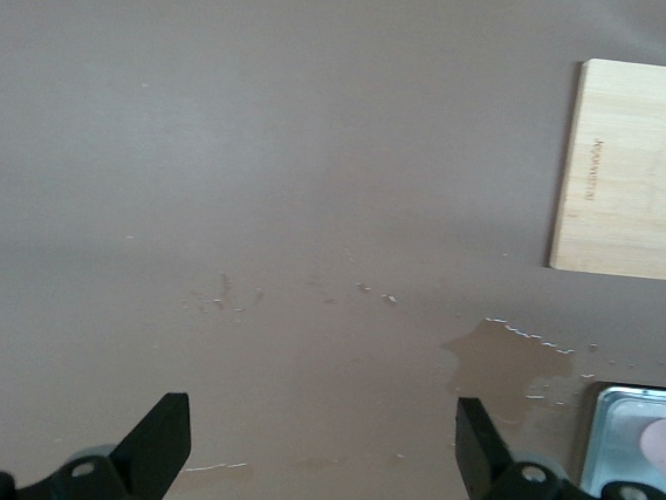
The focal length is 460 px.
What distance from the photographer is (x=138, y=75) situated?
51.9 cm

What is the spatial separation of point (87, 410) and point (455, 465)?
478mm

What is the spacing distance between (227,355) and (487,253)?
0.34 meters

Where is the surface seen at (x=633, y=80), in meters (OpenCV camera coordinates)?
(0.341, -0.193, 0.496)

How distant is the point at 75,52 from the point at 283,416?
49.2cm

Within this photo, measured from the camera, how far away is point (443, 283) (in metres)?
0.55

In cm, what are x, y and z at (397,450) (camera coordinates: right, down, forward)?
(8.4, 25.9, 58.1)

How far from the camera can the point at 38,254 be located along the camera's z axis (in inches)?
21.82

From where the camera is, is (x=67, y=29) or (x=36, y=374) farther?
(x=36, y=374)

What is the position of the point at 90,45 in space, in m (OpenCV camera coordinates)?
(-0.270, -0.229, 0.516)

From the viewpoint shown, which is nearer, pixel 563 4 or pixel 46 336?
pixel 563 4

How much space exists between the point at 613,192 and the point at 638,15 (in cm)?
19.9

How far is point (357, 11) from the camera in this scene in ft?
1.65

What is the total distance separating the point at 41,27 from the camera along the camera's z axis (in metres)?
0.51

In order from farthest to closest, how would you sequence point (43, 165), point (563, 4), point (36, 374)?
point (36, 374) → point (43, 165) → point (563, 4)

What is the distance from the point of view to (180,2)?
1.660 ft

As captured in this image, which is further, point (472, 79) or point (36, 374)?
point (36, 374)

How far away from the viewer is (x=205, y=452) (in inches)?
23.18

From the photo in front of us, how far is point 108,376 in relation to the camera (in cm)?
57.6

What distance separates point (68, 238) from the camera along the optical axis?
0.55 m

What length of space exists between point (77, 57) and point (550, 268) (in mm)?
600

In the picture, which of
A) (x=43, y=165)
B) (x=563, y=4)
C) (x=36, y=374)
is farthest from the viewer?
(x=36, y=374)

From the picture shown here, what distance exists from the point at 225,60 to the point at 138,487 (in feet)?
1.60
